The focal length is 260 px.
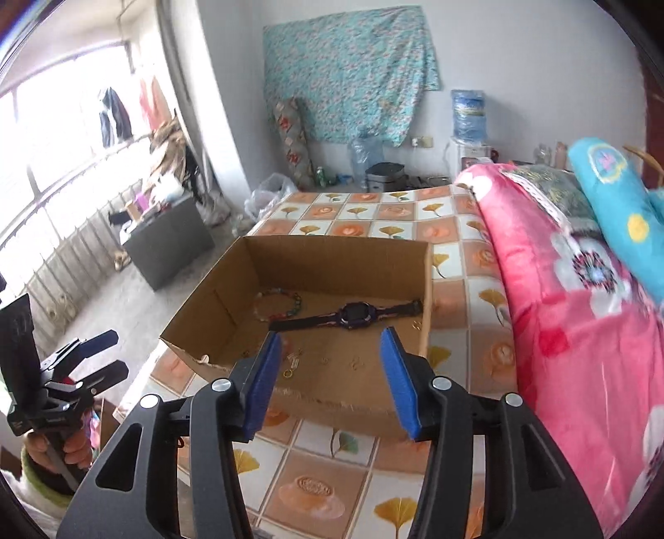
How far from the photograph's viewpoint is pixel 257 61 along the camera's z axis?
1.466 metres

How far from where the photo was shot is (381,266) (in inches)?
13.88

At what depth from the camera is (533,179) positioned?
43.8cm

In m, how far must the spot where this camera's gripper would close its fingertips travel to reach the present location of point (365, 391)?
0.195

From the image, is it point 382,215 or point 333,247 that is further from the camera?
point 382,215

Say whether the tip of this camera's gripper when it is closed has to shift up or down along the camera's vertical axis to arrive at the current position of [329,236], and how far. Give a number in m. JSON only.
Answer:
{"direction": "up", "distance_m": 0.088}

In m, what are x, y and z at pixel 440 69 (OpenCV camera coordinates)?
(0.793, -1.454, 1.242)

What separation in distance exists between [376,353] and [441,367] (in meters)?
0.089

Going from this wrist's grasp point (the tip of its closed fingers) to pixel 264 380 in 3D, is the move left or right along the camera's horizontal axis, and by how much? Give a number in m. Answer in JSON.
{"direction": "left", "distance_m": 0.024}

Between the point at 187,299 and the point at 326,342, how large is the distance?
203 mm

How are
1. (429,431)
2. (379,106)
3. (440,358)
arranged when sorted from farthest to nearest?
(379,106)
(440,358)
(429,431)

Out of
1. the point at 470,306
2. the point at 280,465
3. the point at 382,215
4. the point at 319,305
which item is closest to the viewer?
the point at 280,465

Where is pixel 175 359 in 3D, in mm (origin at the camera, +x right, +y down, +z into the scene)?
(-266, 148, 367)

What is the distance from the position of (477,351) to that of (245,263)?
0.381m

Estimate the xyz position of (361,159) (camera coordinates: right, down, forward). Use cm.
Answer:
(24.0, -84.8, 175.1)

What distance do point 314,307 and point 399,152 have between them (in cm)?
181.4

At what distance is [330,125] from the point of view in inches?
70.35

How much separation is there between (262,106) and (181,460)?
2179mm

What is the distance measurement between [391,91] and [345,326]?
6.090 ft

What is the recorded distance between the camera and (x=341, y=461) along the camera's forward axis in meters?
0.226

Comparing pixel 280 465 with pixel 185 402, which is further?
pixel 280 465

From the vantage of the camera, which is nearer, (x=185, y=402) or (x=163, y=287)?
(x=185, y=402)

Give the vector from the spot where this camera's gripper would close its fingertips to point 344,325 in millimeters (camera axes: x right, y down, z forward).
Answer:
(21, 36, 229)

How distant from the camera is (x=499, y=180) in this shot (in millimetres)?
518

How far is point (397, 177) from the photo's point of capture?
5.108ft

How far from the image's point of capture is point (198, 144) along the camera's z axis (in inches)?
61.07

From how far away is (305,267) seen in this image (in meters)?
0.401
